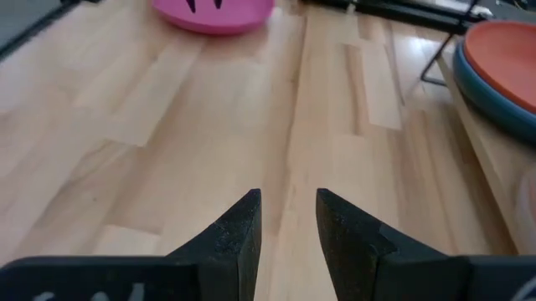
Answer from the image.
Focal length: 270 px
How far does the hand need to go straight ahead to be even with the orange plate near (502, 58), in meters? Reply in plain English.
The along-axis distance from the fingertips to the orange plate near (502, 58) works out to 0.230 meters.
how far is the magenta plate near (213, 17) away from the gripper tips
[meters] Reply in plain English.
The distance separating the magenta plate near (213, 17) from the fingertips is 0.396 meters.
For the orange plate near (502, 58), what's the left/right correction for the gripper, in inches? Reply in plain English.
I need to move sideways to line up with the orange plate near (502, 58), and the move is 10.2 inches right.
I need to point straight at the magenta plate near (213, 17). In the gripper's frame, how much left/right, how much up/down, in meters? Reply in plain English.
Aligning the claw with the magenta plate near (213, 17) in the tool frame takes 0.095 meters left and 0.105 meters up.
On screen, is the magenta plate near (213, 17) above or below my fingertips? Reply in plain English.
In the image, the magenta plate near (213, 17) is above the fingertips.
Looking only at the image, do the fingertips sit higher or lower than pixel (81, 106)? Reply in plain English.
In the image, the fingertips appear lower than pixel (81, 106).
